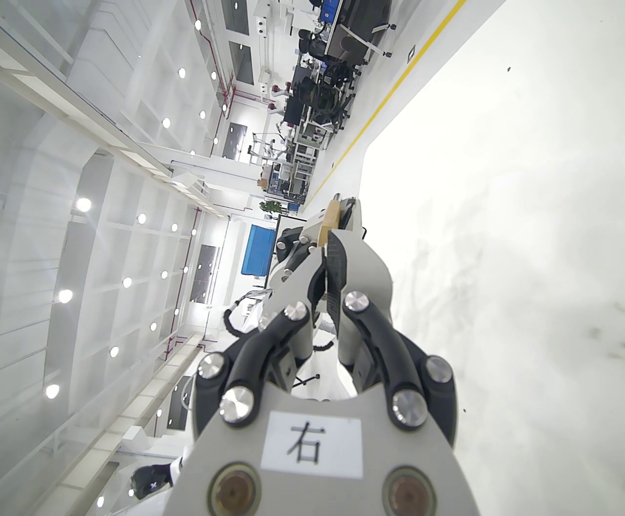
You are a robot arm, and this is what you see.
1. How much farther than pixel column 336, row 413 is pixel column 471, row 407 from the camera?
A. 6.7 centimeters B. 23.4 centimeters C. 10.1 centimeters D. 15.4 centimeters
D. 15.4 centimeters
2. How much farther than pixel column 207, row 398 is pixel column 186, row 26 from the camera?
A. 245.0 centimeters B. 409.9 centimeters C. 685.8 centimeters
B. 409.9 centimeters
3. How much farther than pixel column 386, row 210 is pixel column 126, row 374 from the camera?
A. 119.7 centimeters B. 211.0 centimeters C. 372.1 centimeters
C. 372.1 centimeters
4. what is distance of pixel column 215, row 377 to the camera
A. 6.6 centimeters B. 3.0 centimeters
A. 6.6 centimeters
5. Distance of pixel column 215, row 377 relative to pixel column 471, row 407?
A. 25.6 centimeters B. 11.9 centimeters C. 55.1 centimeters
A. 25.6 centimeters
